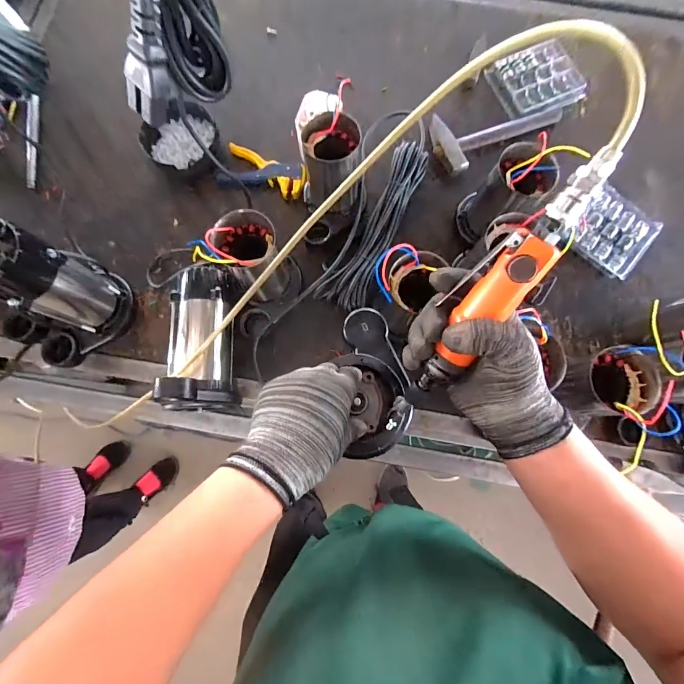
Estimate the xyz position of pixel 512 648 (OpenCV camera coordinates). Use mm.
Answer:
(119, 213, 254)

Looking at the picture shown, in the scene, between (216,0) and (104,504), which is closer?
(216,0)

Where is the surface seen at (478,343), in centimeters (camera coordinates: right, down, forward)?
(10.3, 0.1, 27.6)

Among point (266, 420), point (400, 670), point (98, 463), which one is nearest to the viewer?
point (400, 670)

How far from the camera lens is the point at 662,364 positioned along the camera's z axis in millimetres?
474

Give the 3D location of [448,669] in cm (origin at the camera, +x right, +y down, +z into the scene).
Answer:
(6.7, 20.7, 23.1)

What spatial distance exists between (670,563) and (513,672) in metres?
0.157

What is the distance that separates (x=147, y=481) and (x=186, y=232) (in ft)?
3.216

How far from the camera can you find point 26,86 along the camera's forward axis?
37.9 cm

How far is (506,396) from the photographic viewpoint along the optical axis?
0.964 feet

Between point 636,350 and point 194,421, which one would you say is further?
point 194,421

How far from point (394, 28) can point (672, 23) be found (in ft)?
2.157

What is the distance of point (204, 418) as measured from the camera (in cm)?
64.3

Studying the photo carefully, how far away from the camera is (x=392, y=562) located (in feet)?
1.034

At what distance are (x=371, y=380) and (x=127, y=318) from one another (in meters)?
0.459

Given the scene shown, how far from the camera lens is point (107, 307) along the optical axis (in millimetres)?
590

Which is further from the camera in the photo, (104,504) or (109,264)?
(104,504)

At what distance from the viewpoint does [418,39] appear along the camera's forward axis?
2.629ft

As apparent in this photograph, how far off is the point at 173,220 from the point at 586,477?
2.519 ft

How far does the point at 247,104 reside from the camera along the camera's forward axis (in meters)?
0.770

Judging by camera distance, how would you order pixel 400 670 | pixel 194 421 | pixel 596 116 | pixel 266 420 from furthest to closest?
pixel 596 116, pixel 194 421, pixel 266 420, pixel 400 670

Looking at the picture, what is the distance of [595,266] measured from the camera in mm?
686

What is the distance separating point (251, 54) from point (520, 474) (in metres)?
0.945
